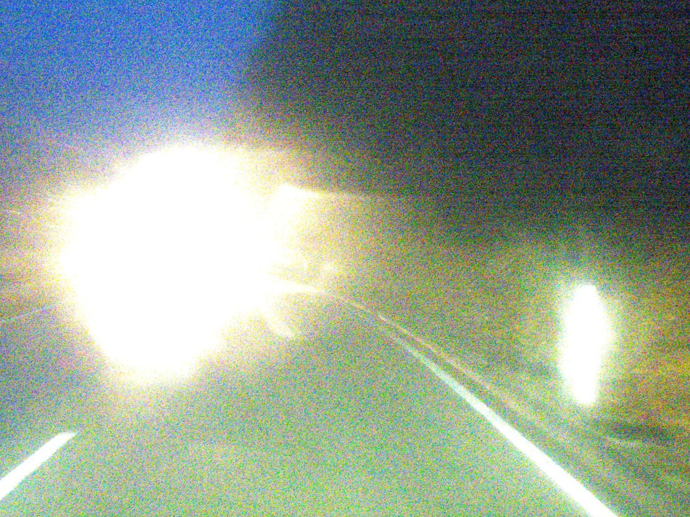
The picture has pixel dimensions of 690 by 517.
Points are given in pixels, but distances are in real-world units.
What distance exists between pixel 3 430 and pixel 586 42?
905 inches

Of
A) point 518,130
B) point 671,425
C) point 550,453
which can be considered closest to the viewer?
point 550,453

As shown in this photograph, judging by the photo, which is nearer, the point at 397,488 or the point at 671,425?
the point at 397,488

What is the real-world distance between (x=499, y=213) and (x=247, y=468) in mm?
31370

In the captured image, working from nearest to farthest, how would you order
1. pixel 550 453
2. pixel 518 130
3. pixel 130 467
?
pixel 130 467, pixel 550 453, pixel 518 130

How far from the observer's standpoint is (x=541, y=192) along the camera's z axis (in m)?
35.7

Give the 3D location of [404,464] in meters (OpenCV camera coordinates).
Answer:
(0.41, 1.41, 11.07)

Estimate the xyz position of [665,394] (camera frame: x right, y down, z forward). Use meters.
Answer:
(2.98, 1.26, 15.01)

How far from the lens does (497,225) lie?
41687mm

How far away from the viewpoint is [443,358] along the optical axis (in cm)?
2096

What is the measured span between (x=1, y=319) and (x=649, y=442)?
18.9 m

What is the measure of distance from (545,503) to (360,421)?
14.1ft

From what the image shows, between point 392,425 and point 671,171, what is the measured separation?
13.3 metres

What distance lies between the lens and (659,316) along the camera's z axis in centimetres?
2018

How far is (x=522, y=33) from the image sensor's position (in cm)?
3335

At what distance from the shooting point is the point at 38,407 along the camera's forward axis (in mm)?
14026

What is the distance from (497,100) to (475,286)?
233 inches

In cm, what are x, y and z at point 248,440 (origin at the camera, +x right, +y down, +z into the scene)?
(-72, 136, 1206)

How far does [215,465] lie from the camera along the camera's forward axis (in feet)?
35.7

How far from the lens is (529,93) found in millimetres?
40905

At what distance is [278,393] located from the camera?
15.7 meters

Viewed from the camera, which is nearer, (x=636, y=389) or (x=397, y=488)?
(x=397, y=488)

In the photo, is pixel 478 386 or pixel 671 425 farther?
pixel 478 386
